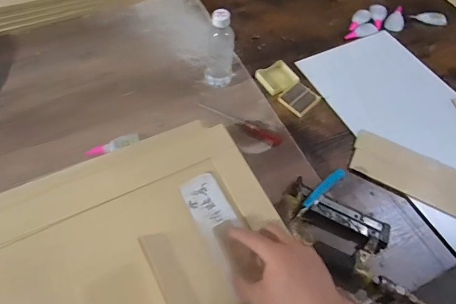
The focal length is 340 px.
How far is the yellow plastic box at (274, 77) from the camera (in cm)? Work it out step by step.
Endpoints: (262, 86), (289, 67)
True size ~ 7.9 cm
Apparent size = sqrt((289 - 262)**2 + (86 - 67)**2) = 33 px
Distance = focal length * true size / apparent size = 340 * 7.9 / 33 = 81.4 cm
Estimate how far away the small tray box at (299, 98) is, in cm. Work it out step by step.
Endpoints: (287, 90), (308, 111)
True size ~ 7.0 cm
Apparent size = sqrt((308 - 287)**2 + (111 - 90)**2) = 30 px
Distance = focal length * true size / apparent size = 340 * 7.0 / 30 = 79.3 cm
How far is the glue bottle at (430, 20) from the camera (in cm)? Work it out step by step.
Endpoints: (408, 15), (447, 20)
True size ~ 11.0 cm
Apparent size = sqrt((447 - 408)**2 + (20 - 15)**2) = 39 px
Distance = focal length * true size / apparent size = 340 * 11.0 / 39 = 95.9 cm
